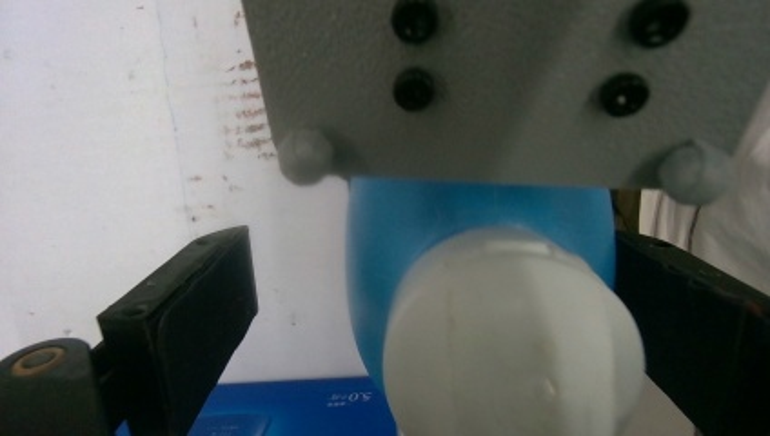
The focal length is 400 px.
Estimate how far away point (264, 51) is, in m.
0.05
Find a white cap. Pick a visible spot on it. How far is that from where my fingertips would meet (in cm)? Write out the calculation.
Where the fingertips would meet: at (418, 244), depth ≈ 11.4 cm
White cap: at (514, 358), depth ≈ 5.3 cm
Forward = object depth - fingertip depth = 5.3 - 11.4 = -6.1 cm
Right of the fingertips ≈ 0.8 cm
Down from the fingertips ≈ 1.2 cm
Straight-line distance = √(forward² + right² + down²) = √((-6.1)² + 0.8² + 1.2²) = 6.3 cm
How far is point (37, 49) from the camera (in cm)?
28.3
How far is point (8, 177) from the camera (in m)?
0.30
